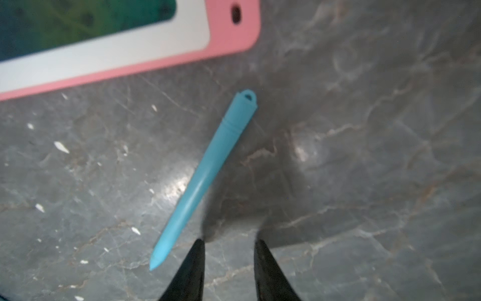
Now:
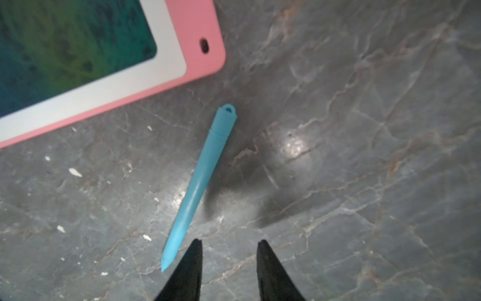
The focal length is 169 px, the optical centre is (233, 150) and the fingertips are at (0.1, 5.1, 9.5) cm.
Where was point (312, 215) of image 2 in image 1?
[323, 232]
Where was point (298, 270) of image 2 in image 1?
[296, 287]
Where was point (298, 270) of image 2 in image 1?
[297, 287]
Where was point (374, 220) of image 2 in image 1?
[390, 248]
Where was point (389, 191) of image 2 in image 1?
[415, 219]
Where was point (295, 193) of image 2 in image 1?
[309, 206]
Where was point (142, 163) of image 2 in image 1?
[140, 148]
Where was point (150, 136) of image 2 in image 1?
[153, 117]
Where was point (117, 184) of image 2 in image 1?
[108, 167]
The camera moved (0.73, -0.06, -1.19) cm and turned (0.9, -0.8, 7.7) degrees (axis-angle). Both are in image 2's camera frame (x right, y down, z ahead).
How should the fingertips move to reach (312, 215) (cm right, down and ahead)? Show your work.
Same point in image 1: (323, 232)
Lens distortion: small
Corrected for the turn = (323, 232) rotated by (-0.9, 0.8, -7.7) degrees = (337, 223)
Disparity in x = 337 − 312 = 25 px
Pixels from centre = 337 − 233 = 104 px
Depth = (focal length × move right − pixels from centre × move ahead) ÷ disparity = (169 × 0.73 − 104 × (-1.19)) ÷ 25 = (123.37 − (-123.76)) ÷ 25 = 247.13 ÷ 25 = 9.9 cm
Right of the camera ≈ 4.6 cm
Down from the camera ≈ 3.5 cm
From the fingertips = (right, down, depth) − fingertips = (4.6, 3.5, 9.9) − (0.1, 5.1, 9.5) = (4.5, -1.6, 0.4) cm
Would closing now pinch that exact spot? maybe
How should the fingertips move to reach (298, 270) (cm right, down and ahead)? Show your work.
Same point in image 1: (296, 287)
Lens distortion: small
Corrected for the turn = (296, 287) rotated by (-0.9, 0.8, -7.7) degrees = (318, 282)
Disparity in x = 318 − 298 = 20 px
Pixels from centre = 318 − 233 = 85 px
Depth = (focal length × move right − pixels from centre × move ahead) ÷ disparity = (169 × 0.73 − 85 × (-1.19)) ÷ 20 = (123.37 − (-101.15)) ÷ 20 = 224.52 ÷ 20 = 11.2 cm
Right of the camera ≈ 4.3 cm
Down from the camera ≈ 7.4 cm
From the fingertips = (right, down, depth) − fingertips = (4.3, 7.4, 11.2) − (0.1, 5.1, 9.5) = (4.2, 2.3, 1.7) cm
Would closing now pinch that exact spot? no
